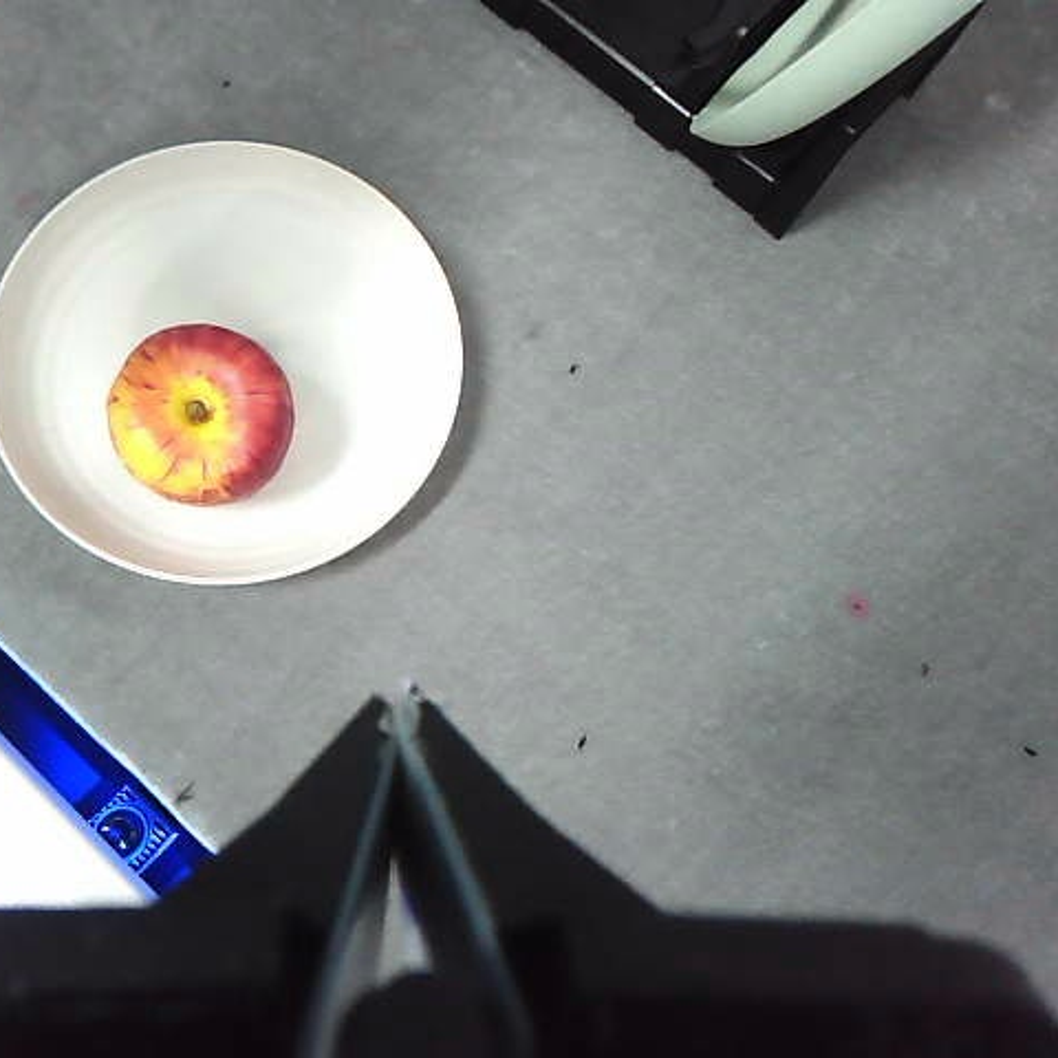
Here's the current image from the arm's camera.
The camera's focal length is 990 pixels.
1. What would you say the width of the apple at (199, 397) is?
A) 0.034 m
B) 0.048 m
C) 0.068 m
C
